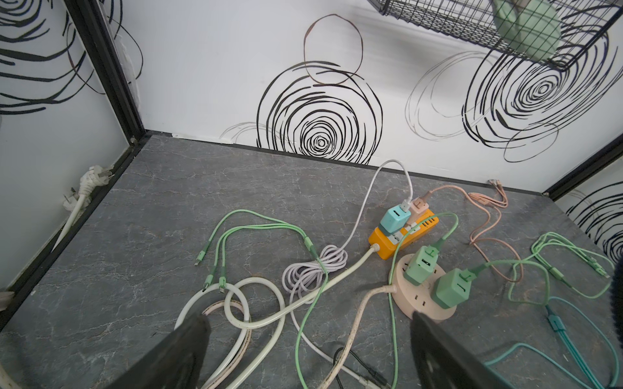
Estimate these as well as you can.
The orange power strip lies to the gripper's right.
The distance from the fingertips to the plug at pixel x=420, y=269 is 28.2 cm.
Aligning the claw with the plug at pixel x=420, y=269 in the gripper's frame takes 16.6 cm to the right and 14.3 cm down.
